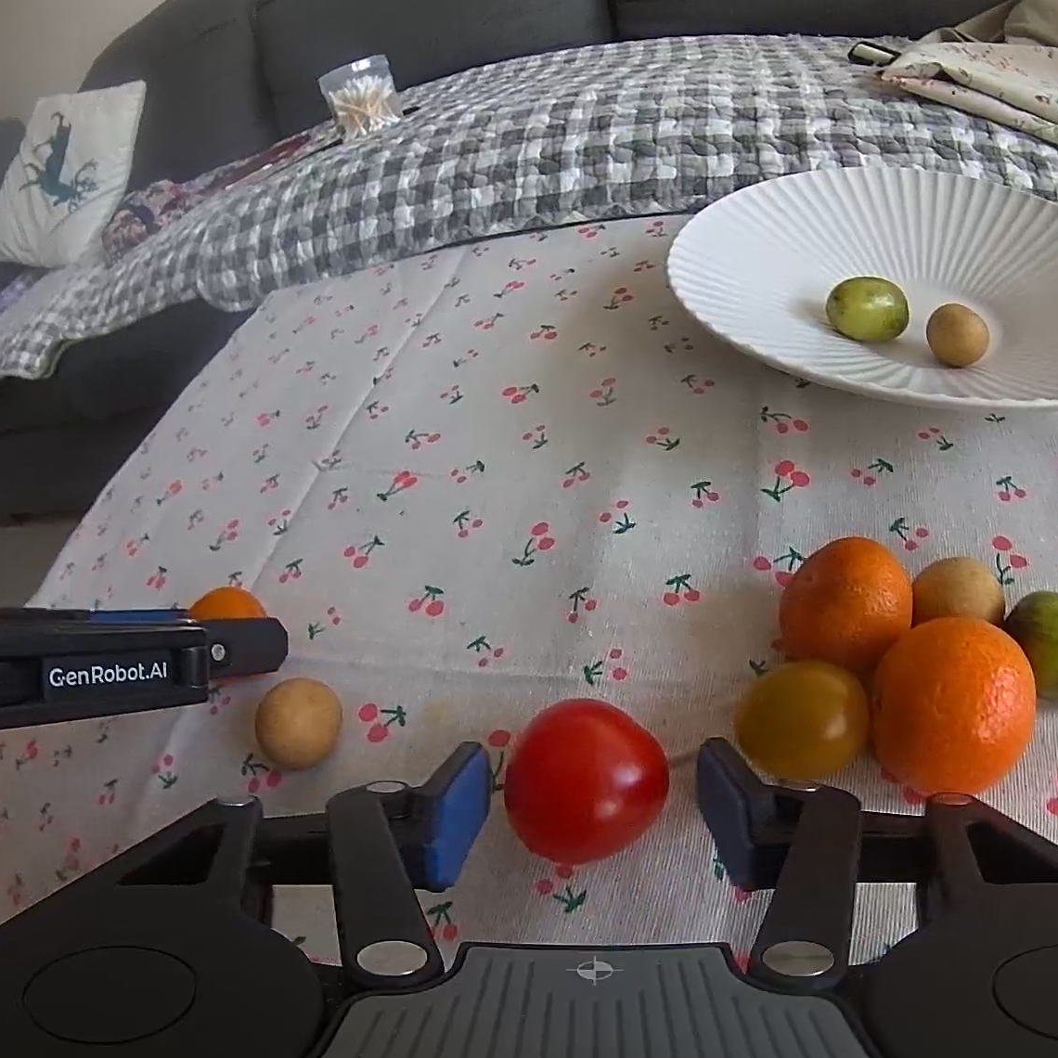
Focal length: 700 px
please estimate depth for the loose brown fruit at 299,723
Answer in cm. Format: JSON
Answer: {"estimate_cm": 18.6}
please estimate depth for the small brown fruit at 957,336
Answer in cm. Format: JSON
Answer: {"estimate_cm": 22.2}
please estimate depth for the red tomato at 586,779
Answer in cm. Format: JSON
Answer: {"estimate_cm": 12.3}
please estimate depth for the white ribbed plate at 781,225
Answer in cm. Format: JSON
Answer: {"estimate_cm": 28.5}
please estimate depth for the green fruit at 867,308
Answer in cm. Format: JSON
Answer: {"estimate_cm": 23.6}
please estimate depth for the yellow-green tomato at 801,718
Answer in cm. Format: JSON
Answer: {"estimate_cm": 15.1}
